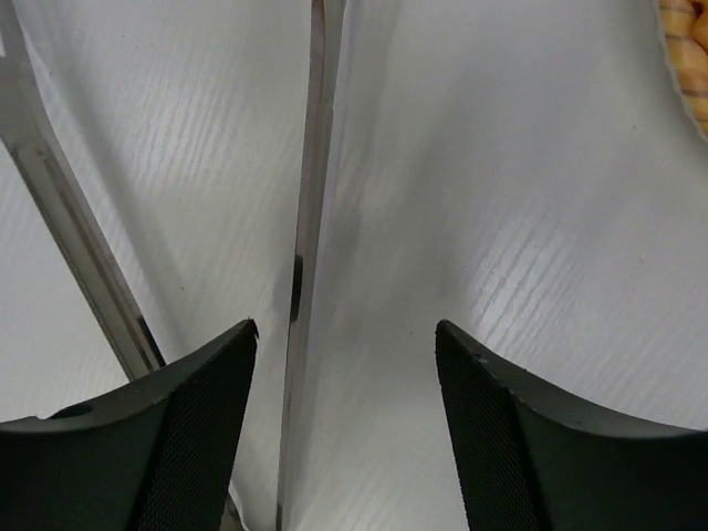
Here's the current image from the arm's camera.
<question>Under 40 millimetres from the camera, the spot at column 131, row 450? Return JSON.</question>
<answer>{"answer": false}</answer>
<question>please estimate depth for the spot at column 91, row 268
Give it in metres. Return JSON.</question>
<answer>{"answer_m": 0.169}</answer>
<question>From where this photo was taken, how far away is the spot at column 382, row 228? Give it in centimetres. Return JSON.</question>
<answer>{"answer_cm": 15.4}</answer>
